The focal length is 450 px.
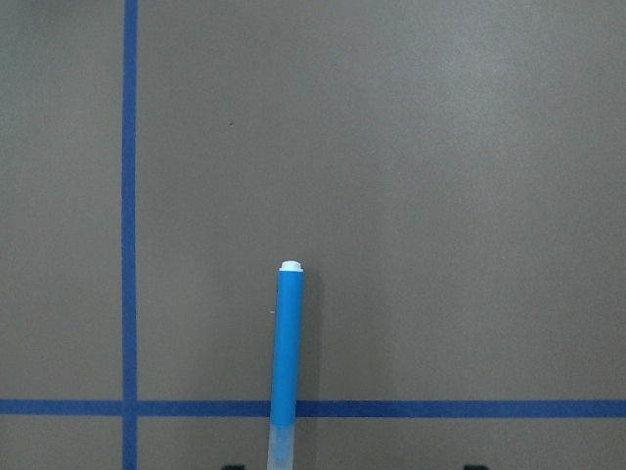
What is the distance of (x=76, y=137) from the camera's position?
321 mm

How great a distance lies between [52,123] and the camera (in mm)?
325

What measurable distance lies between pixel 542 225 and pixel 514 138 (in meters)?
0.056

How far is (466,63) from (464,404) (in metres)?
0.213

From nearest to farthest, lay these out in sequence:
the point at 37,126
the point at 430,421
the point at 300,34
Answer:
1. the point at 430,421
2. the point at 300,34
3. the point at 37,126

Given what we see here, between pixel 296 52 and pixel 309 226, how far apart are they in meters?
0.118

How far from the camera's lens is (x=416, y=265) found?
0.283m

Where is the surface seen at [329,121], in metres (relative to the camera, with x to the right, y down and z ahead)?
(0.010, -0.073, 0.297)

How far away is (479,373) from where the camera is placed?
0.274 meters

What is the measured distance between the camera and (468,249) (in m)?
0.279

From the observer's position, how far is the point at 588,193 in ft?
0.891

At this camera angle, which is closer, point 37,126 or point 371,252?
point 371,252

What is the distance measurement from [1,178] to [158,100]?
13.2 cm

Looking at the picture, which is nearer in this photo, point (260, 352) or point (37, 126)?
point (260, 352)

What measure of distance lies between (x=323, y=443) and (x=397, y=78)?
237mm

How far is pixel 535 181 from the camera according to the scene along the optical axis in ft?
0.907

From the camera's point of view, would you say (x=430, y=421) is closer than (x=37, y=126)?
Yes

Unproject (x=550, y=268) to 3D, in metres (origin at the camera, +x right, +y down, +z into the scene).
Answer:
(0.143, 0.021, 0.272)

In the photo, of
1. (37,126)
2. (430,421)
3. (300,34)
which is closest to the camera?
(430,421)

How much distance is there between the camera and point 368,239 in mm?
288

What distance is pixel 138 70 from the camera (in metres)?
0.318

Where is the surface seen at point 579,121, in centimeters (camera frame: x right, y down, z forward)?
(16.3, -6.8, 27.5)

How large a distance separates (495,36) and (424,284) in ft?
0.535
